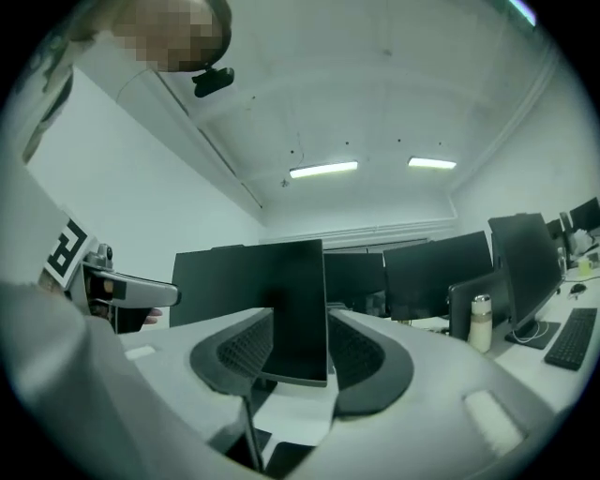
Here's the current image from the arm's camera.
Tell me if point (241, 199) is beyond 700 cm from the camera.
no

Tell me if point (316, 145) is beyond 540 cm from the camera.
no

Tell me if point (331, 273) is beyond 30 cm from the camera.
yes

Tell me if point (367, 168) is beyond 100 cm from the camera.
yes

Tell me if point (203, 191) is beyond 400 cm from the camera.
no

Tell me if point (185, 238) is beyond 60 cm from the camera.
yes

